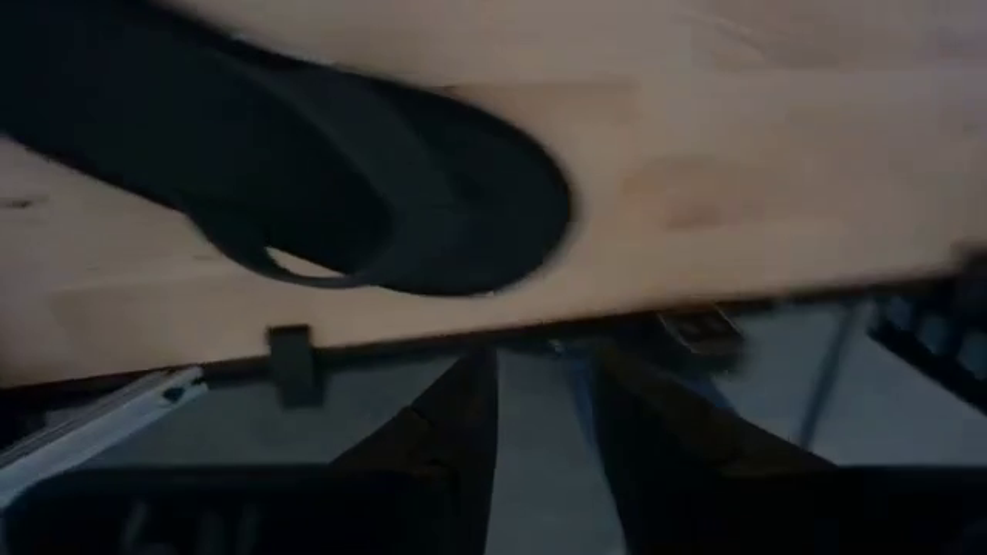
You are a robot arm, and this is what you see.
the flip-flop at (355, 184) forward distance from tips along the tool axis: 13.9 cm
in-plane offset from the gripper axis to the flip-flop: 7.7 cm left, 1.9 cm up
